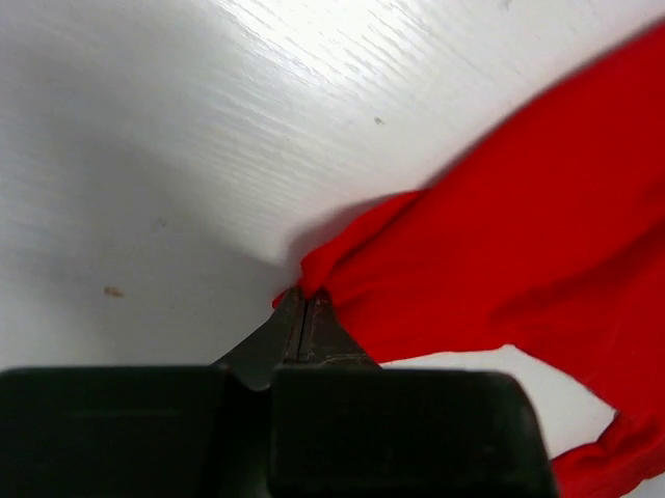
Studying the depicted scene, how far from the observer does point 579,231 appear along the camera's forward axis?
17.4cm

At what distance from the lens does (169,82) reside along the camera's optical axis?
4.20 inches

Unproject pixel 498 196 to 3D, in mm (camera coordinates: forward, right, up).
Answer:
(153, 65, 21)

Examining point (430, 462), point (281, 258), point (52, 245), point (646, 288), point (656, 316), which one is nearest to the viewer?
point (430, 462)

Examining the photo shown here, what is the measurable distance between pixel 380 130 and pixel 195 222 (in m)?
0.066

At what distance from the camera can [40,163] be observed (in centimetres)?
10.7

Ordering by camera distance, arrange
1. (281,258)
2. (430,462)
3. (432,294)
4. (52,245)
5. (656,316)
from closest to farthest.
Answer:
(430,462), (52,245), (281,258), (432,294), (656,316)

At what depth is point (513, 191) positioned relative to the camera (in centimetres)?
15.4

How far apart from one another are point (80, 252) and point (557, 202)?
0.173 m

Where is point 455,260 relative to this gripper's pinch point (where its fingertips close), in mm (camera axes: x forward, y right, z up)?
(13, 58, 14)

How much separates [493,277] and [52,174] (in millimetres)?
162

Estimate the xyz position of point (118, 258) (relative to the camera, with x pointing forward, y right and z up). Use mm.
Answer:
(127, -64, -2)

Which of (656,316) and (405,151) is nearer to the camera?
(405,151)

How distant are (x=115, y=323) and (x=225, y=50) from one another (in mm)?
95

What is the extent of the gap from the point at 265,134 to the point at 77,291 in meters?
0.077

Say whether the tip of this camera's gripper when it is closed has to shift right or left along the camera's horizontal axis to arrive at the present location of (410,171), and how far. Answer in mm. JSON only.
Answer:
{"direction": "right", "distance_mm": 35}

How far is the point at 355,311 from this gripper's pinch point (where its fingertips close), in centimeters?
2.3

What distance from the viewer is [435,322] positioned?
179mm

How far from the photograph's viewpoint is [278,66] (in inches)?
4.43

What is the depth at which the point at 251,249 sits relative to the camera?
0.456 feet

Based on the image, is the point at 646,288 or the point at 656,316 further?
the point at 656,316

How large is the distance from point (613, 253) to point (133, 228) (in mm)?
203

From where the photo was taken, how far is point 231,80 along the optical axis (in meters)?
0.111

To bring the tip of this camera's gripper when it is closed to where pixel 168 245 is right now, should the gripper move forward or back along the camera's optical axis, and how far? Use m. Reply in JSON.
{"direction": "back", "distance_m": 0.020}

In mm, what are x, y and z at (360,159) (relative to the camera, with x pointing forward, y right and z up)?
(134, 12, 31)

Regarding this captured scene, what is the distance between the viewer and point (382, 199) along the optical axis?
14.5 cm

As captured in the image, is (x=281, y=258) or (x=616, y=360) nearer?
(x=281, y=258)
